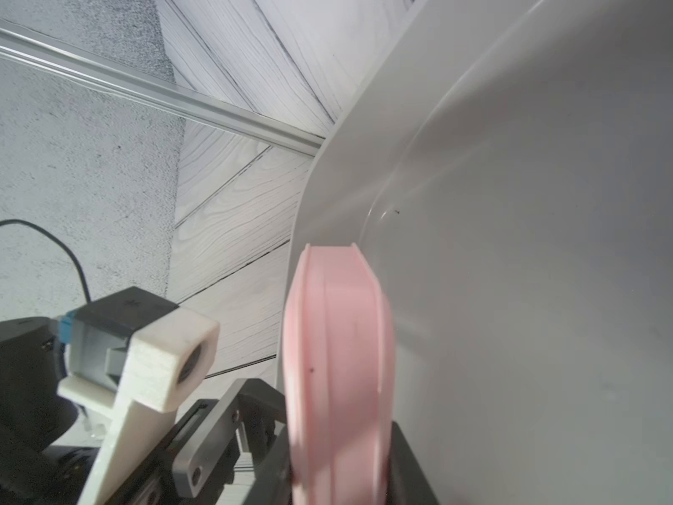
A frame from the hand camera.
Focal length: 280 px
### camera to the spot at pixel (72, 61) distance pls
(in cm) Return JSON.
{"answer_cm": 37.3}

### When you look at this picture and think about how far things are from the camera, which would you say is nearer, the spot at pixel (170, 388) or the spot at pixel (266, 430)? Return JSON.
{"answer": "spot at pixel (170, 388)"}

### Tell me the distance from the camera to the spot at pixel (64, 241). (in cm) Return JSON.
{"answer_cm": 41.4}

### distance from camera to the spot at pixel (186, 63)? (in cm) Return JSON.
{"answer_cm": 35.6}

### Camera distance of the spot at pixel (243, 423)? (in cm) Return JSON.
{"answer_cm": 17.3}

